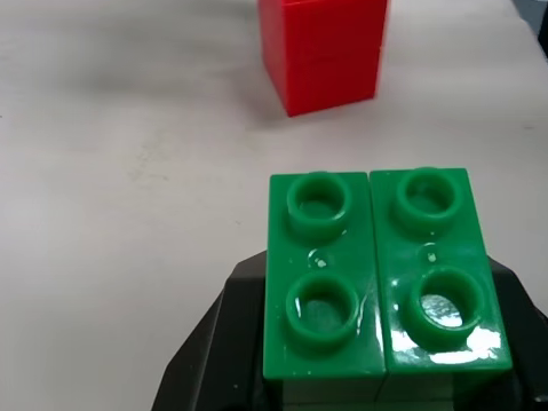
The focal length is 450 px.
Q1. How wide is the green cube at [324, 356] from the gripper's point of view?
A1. 1.6cm.

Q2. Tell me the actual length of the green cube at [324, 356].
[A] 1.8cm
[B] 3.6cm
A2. B

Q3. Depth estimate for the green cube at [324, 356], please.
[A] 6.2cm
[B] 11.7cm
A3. A

